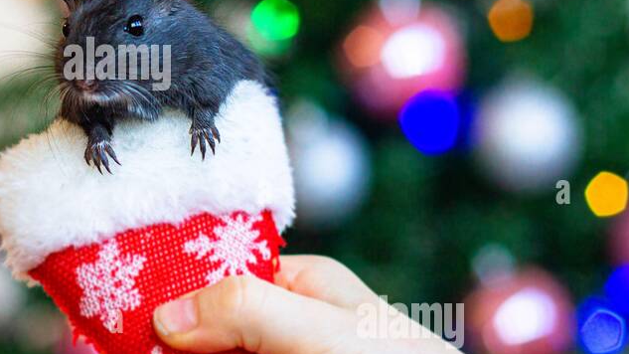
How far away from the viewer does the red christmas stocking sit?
47.3 cm.

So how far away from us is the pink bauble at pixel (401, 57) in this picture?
72.3 cm.

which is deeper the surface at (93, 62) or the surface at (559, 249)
The surface at (559, 249).

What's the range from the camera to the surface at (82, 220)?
46.7 cm.

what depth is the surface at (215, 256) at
47.6 cm.

